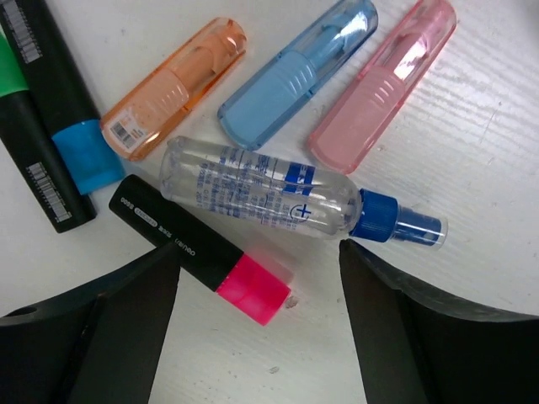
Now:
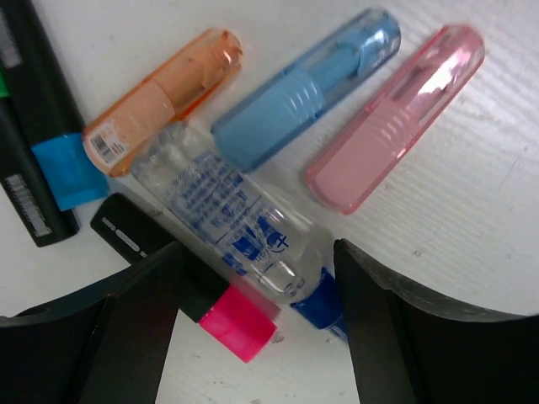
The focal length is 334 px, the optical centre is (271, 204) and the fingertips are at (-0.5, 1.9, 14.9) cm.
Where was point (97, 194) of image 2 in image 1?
[114, 176]
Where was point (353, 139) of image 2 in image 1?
[348, 104]
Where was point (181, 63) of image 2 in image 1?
[191, 51]
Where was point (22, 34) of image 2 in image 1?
[40, 31]
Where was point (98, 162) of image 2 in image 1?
[118, 148]
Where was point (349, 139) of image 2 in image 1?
[345, 105]
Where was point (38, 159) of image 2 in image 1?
[58, 146]
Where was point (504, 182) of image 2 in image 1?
[485, 135]
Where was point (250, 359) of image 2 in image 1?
[266, 323]
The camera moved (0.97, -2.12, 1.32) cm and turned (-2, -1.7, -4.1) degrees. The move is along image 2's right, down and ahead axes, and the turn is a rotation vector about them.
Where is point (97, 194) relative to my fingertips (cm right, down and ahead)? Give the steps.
Same point in image 1: (114, 176)
Lens distortion: small
With the camera's turn undone = (114, 176) rotated by (2, 1.7, 4.1) degrees = (128, 154)
Disparity in y = 154 - 194 = -40 px
Pixels from centre = 154 - 204 = -50 px
Depth = (focal length × move down - pixels from centre × move ahead) / disparity = (334 × (-2.12) - (-50) × 1.32) / (-40) = (-708.08 - (-66)) / (-40) = -642.08 / (-40) = 16.1 cm
Right of the camera = (x - centre x) × depth / focal length = (97 - 271) × 16.1 / 334 = -8.4 cm
Down from the camera = (y - centre y) × depth / focal length = (194 - 204) × 16.1 / 334 = -0.5 cm
From the fingertips = (right, down, depth) - fingertips = (-8.4, -0.5, 16.1) - (-0.5, 1.9, 14.9) = (-7.9, -2.4, 1.2) cm
Between the fingers? no
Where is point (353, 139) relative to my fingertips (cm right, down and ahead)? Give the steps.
Same point in image 1: (348, 104)
Lens distortion: small
With the camera's turn undone = (348, 104) rotated by (2, 1.7, 4.1) degrees = (367, 97)
Disparity in y = 97 - 139 = -42 px
Pixels from centre = 97 - 204 = -107 px
Depth = (focal length × move down - pixels from centre × move ahead) / disparity = (334 × (-2.12) - (-107) × 1.32) / (-42) = (-708.08 - (-141.24)) / (-42) = -566.84 / (-42) = 13.5 cm
Right of the camera = (x - centre x) × depth / focal length = (353 - 271) × 13.5 / 334 = 3.3 cm
Down from the camera = (y - centre y) × depth / focal length = (139 - 204) × 13.5 / 334 = -2.6 cm
From the fingertips = (right, down, depth) - fingertips = (3.3, -2.6, 13.5) - (-0.5, 1.9, 14.9) = (3.8, -4.5, -1.4) cm
Between the fingers? no
